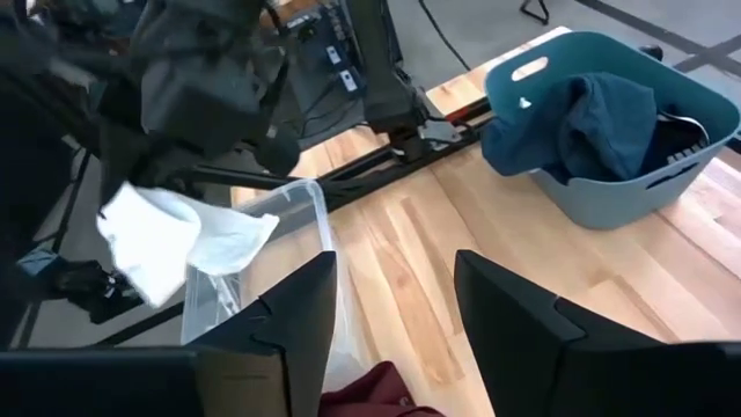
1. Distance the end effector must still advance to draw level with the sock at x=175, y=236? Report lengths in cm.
about 14.6 centimeters
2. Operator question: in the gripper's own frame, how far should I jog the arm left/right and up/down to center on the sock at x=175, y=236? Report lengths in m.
left by 0.148 meters, then down by 0.058 meters
